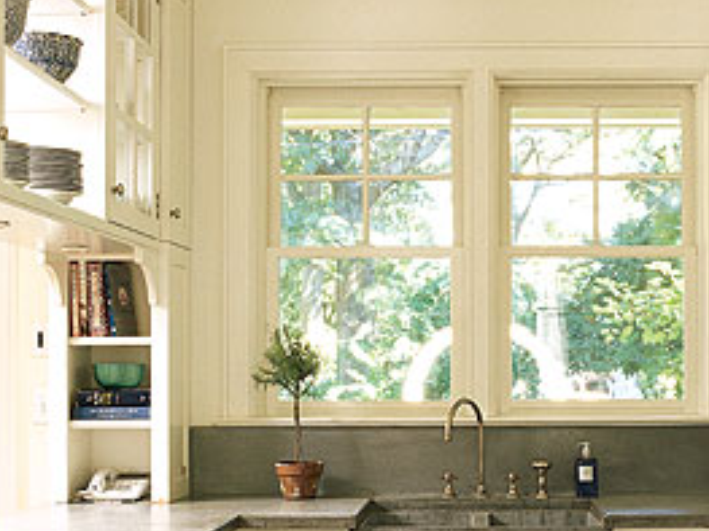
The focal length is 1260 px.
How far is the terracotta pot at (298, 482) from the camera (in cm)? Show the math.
Opposite edges: (274, 472), (323, 472)
Real span ≈ 16.0 cm
Span in the image = 323 - 274 = 49 px
Distance from the camera = focal length * real span / span in the image = 1260 * 16.0 / 49 = 411.4 cm
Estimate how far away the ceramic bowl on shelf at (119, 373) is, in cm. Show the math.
Opposite edges: (93, 373), (146, 373)
Real span ≈ 17.4 cm
Span in the image = 146 - 93 = 53 px
Distance from the camera = focal length * real span / span in the image = 1260 * 17.4 / 53 = 413.7 cm
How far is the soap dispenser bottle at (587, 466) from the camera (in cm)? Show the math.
Opposite edges: (585, 441), (587, 499)
Real span ≈ 19.7 cm
Span in the image = sqrt((587 - 585)^2 + (499 - 441)^2) = 58 px
Distance from the camera = focal length * real span / span in the image = 1260 * 19.7 / 58 = 428.0 cm
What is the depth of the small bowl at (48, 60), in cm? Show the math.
Opposite edges: (23, 34), (77, 69)
Real span ≈ 16.0 cm
Span in the image = sqrt((77 - 23)^2 + (69 - 34)^2) = 64 px
Distance from the camera = focal length * real span / span in the image = 1260 * 16.0 / 64 = 315.0 cm
